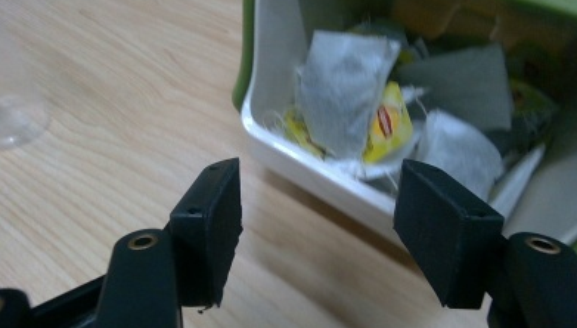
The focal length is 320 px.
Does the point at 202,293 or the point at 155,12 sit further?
the point at 155,12

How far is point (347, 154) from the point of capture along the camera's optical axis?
156mm

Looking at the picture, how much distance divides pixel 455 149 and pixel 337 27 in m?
0.099

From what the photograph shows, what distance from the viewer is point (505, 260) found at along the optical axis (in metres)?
0.066

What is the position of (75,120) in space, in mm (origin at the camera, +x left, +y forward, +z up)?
(151, 226, 31)

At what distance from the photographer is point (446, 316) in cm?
15.8

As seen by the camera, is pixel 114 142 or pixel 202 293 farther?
pixel 114 142

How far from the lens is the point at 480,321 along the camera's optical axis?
0.518 ft

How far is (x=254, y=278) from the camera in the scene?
16.4 centimetres

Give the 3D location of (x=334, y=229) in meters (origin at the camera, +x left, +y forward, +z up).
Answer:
(-0.026, 0.185, -0.038)

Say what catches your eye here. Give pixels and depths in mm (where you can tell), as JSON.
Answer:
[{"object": "green box", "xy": [244, 59]}, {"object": "yellow tea bag tag", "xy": [384, 124], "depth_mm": 152}]

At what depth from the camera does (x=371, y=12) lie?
195 mm

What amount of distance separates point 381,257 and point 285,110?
0.316ft

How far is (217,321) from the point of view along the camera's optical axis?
15.0 cm

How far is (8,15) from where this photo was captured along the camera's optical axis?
0.310 m

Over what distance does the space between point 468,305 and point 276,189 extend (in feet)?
0.447

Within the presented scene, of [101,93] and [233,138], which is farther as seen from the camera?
[101,93]

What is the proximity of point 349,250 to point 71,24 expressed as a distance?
33.0 cm
